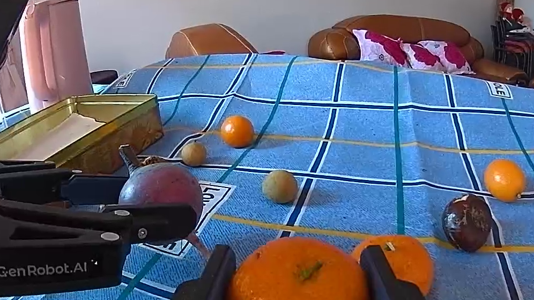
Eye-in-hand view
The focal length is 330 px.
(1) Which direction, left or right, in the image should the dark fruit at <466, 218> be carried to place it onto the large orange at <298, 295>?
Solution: Left.
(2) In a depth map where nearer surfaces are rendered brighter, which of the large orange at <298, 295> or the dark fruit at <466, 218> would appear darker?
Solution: The dark fruit.
